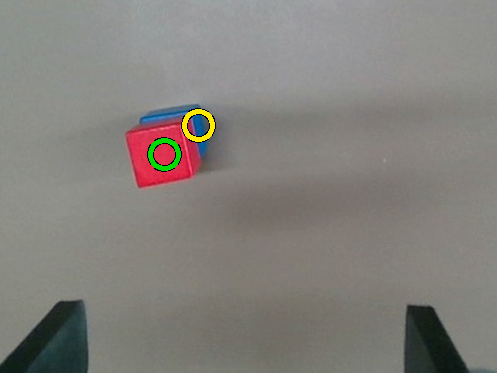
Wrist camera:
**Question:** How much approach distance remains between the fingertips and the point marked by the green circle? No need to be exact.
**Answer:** 0.29 m

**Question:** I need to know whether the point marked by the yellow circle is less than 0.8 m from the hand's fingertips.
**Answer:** yes

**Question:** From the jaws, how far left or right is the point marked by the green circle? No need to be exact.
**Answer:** left by 0.09 m

